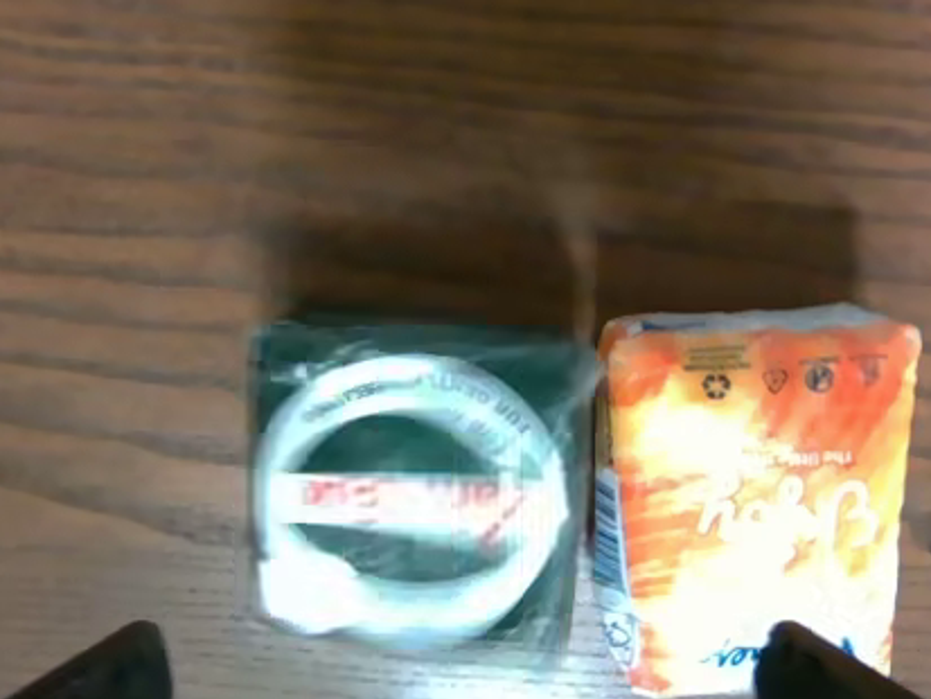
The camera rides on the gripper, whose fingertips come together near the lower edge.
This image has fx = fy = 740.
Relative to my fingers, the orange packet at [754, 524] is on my right.
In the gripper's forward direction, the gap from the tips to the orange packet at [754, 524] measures 4 cm.
